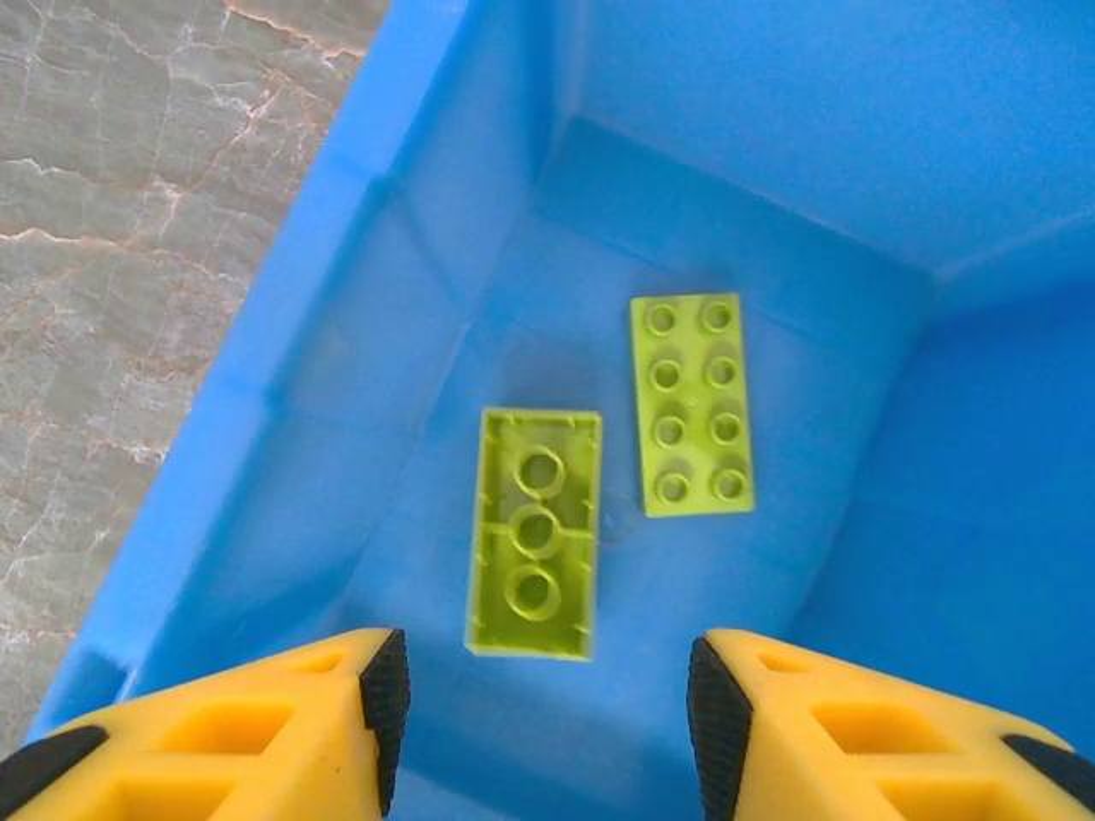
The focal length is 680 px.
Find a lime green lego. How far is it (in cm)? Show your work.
Location: (686, 337)
Endpoints: (684, 296), (700, 513)
Apparent size = sqrt((700 - 684)^2 + (513 - 296)^2) = 218 px
True size: about 6.3 cm
Distance = focal length * true size / apparent size = 680 * 6.3 / 218 = 19.7 cm
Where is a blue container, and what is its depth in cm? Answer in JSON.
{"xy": [873, 166], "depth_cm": 17.2}
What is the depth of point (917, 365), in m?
0.195
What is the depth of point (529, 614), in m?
0.172
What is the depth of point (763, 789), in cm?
6.8
